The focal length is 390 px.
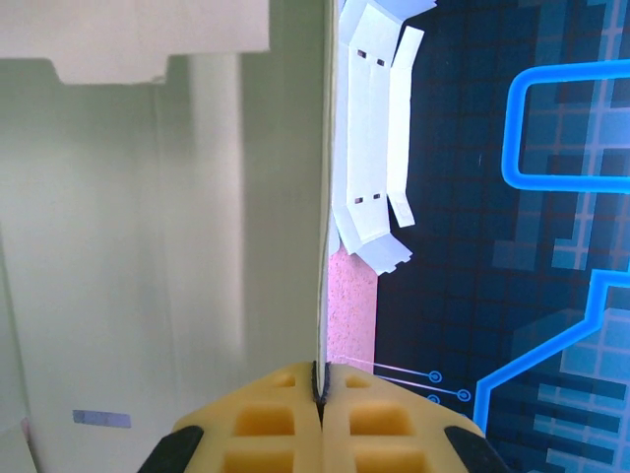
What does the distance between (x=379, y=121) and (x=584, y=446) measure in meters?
0.464

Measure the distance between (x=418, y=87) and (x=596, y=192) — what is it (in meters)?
0.230

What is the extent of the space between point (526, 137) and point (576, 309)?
0.208m

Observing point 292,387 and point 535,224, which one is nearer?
point 292,387

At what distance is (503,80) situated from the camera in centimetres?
43.0

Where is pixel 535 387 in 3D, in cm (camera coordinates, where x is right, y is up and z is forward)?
(27.4, -18.4, 47.7)

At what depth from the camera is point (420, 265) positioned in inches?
19.94

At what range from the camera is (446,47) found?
17.56 inches

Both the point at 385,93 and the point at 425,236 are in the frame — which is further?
the point at 425,236

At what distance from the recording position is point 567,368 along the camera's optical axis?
45.8 centimetres

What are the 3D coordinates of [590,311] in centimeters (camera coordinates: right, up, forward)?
(31.4, -8.2, 43.8)

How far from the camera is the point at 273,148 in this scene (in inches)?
5.84

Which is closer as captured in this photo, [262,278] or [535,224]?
[262,278]

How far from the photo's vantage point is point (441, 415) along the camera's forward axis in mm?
65

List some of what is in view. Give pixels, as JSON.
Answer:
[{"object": "box", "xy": [324, 197]}]

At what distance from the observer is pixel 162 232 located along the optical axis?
16.2 centimetres

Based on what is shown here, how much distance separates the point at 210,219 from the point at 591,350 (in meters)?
0.483

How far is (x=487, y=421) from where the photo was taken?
0.509 m
